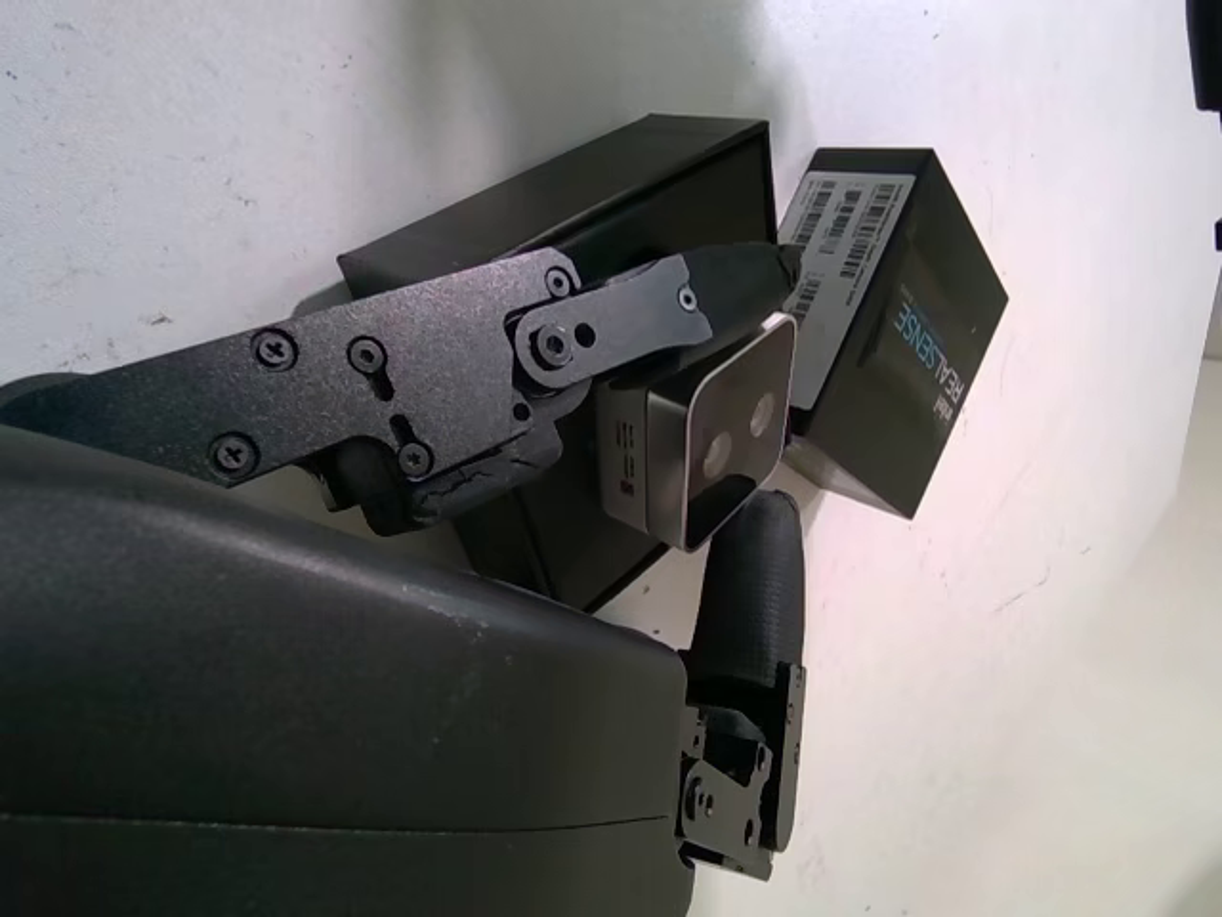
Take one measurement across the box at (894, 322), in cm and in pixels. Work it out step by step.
Actual span ~ 12.1 cm
Endpoints: (890, 150), (899, 514)
Span in pixels = sqrt((899 - 890)**2 + (514 - 150)**2) = 364 px
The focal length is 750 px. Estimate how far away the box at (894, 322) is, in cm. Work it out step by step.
Distance from the camera = focal length * actual span / span in pixels = 750 * 12.1 / 364 = 24.9 cm
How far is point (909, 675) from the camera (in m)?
0.414
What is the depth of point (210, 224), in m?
0.133
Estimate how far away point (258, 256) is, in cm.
14.0
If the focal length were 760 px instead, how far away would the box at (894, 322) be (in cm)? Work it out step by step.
Distance from the camera = focal length * actual span / span in pixels = 760 * 12.1 / 364 = 25.3 cm
